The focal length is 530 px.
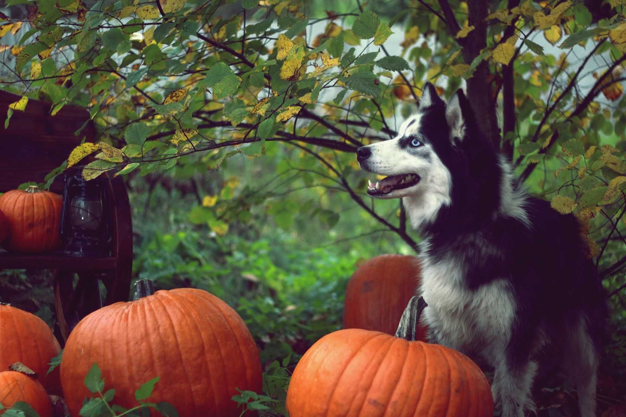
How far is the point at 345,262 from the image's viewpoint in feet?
19.2

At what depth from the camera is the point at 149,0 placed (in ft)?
7.42

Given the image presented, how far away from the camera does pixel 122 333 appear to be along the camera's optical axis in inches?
72.8

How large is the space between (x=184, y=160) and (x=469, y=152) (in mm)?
1585

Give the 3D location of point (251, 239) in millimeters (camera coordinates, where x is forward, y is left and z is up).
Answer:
(5992, 702, -348)

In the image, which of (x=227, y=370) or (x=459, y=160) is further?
(x=459, y=160)

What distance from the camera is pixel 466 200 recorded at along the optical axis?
89.8 inches

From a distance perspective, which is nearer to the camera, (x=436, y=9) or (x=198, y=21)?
(x=198, y=21)

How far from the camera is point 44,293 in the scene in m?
3.16

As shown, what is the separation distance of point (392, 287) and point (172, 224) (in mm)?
2726

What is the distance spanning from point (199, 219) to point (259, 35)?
48.4 inches

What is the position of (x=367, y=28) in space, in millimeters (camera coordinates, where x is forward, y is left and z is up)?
(1908, -198, 652)

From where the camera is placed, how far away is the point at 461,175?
2.29m

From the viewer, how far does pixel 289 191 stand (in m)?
3.32

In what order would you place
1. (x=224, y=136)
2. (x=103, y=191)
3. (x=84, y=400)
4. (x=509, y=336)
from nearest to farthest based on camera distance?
(x=84, y=400), (x=509, y=336), (x=103, y=191), (x=224, y=136)

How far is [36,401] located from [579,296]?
2240mm

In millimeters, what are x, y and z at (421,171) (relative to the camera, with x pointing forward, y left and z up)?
(2336, -478, 163)

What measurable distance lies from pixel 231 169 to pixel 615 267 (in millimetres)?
5078

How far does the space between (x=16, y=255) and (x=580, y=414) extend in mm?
2604

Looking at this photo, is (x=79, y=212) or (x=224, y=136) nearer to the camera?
(x=79, y=212)

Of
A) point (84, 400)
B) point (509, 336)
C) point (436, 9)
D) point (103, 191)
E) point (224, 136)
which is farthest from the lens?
point (224, 136)

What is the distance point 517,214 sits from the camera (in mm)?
2291

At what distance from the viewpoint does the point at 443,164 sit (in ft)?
7.59
